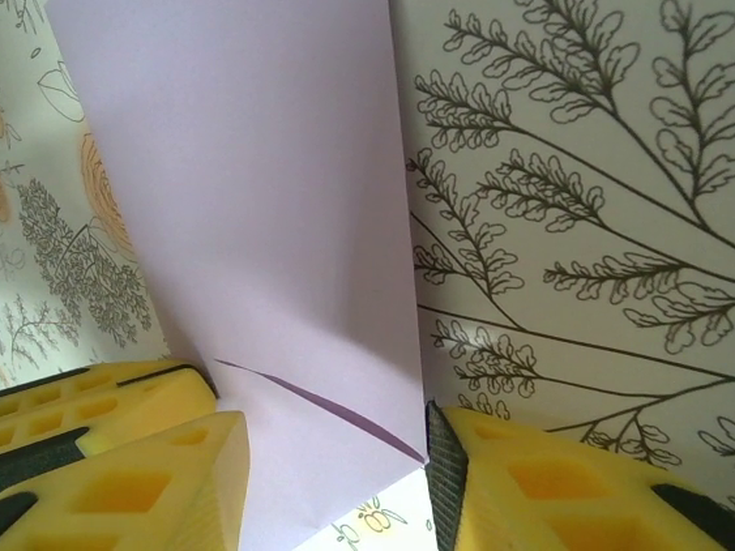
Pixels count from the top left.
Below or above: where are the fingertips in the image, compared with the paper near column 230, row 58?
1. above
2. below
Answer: 2
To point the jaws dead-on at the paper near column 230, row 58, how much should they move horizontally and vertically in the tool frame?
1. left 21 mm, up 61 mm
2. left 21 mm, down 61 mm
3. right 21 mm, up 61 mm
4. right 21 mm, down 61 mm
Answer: 1
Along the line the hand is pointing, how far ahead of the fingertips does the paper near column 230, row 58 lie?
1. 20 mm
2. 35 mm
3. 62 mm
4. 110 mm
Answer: 2
